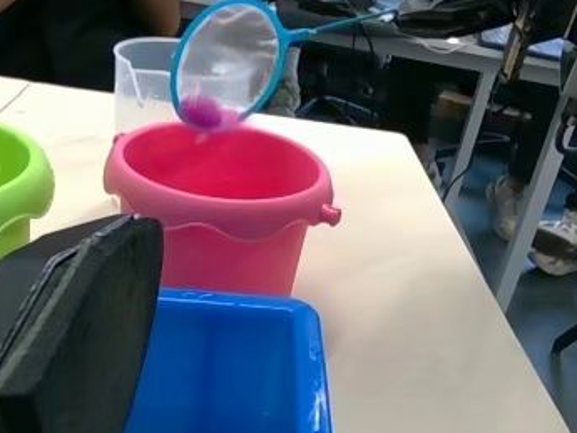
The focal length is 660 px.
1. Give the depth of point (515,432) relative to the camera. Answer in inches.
13.5 inches.
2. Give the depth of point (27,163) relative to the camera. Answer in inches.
14.2 inches.
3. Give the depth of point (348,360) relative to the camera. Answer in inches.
15.0 inches.
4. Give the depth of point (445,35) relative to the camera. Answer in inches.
15.6 inches.
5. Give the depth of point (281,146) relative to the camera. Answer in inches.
16.6 inches.
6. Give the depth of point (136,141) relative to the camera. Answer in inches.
14.9 inches.
